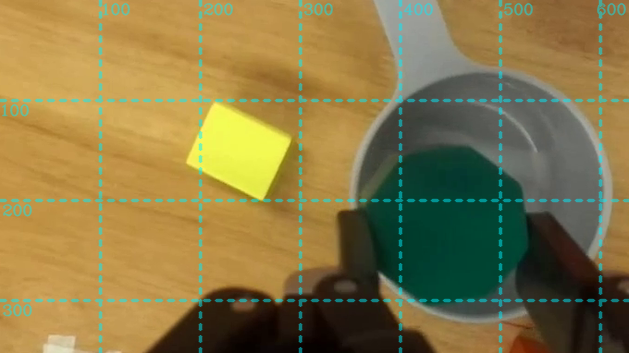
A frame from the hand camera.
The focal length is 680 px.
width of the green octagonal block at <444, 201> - 0.037 m
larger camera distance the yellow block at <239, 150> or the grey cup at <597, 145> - The yellow block
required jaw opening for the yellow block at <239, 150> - 0.035 m
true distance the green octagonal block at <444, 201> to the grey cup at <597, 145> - 0.083 m
